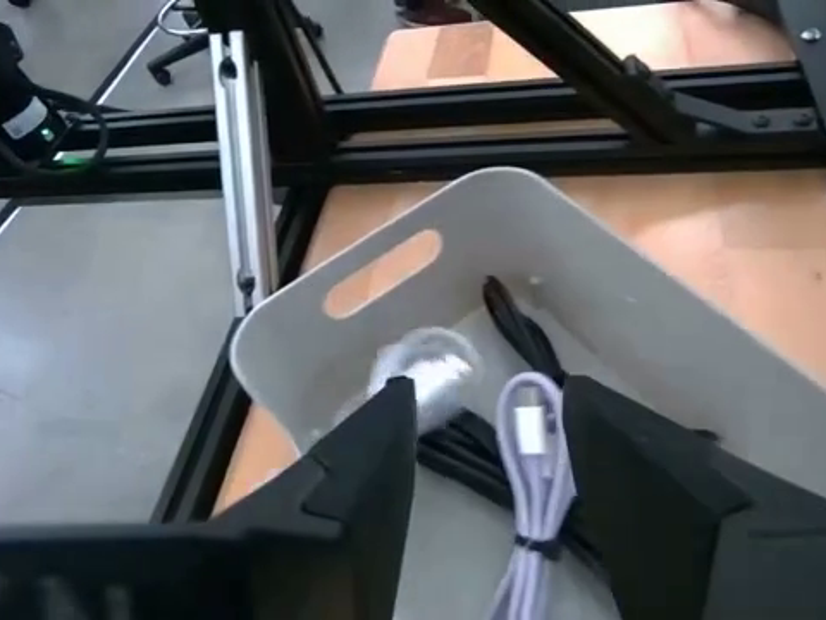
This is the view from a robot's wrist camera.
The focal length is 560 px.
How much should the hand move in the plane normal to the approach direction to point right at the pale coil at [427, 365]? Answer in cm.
left 1.8 cm and down 4.9 cm
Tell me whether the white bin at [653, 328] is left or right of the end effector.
right
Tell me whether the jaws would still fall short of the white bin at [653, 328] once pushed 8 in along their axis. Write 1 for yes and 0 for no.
0
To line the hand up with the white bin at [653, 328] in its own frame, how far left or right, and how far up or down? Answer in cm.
right 6.4 cm and down 2.0 cm
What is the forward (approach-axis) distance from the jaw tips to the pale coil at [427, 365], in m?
approximately 0.118 m
